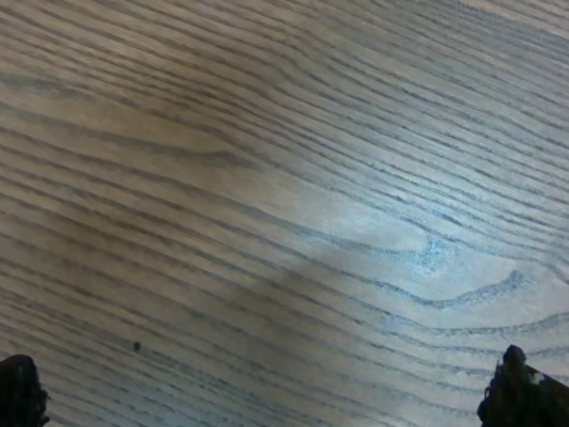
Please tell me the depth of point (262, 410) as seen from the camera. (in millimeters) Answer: 181 millimeters
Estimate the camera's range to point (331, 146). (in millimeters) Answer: 183 millimeters
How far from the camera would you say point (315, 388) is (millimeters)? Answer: 182 millimeters
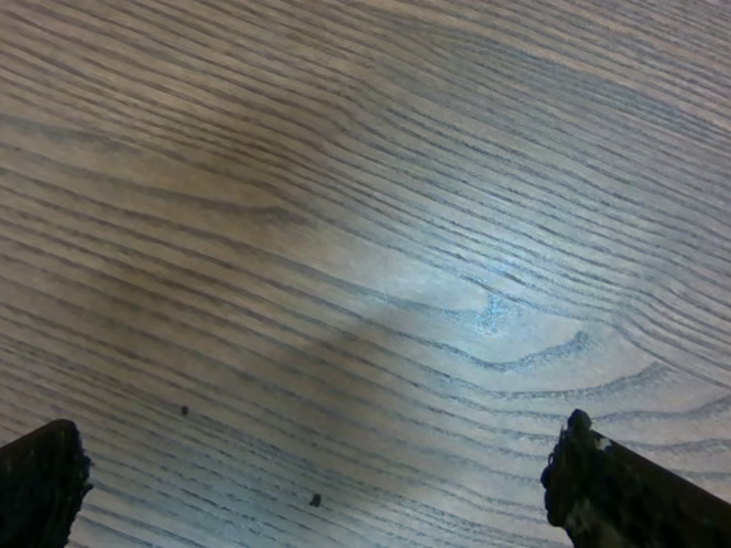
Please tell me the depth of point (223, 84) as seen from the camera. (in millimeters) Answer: 182 millimeters
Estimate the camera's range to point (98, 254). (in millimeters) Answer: 178 millimeters
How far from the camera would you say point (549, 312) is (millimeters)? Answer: 190 millimeters
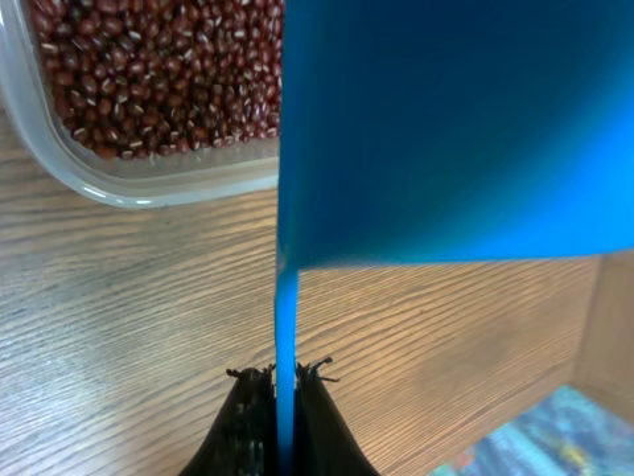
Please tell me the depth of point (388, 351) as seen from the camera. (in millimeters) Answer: 393 millimeters
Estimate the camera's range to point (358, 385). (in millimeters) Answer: 385 millimeters
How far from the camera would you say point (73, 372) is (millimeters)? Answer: 240 millimeters
